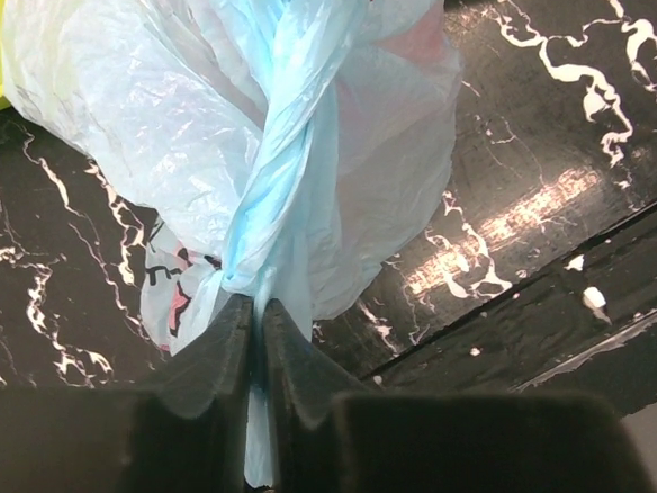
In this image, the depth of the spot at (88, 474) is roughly 29 millimeters.
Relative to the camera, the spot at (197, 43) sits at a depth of 167 millimeters.
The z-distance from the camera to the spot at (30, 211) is 410 millimeters.
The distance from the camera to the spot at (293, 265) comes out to 146 millimeters.
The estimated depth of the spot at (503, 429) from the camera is 34 millimeters.
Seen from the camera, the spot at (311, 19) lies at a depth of 135 millimeters.
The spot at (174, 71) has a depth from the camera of 167 millimeters.
